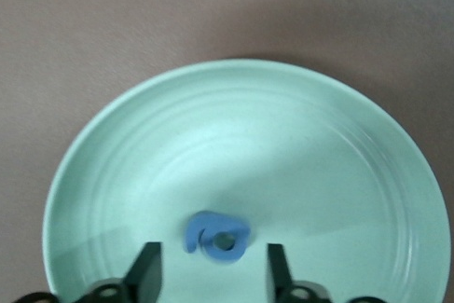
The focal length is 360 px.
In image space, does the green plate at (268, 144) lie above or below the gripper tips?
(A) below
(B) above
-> (B) above
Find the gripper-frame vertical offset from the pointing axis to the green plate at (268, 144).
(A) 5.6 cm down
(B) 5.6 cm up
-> (B) 5.6 cm up
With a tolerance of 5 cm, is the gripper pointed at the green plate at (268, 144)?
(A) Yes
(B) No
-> (B) No
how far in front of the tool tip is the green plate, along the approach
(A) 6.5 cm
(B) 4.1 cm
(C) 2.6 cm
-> (C) 2.6 cm
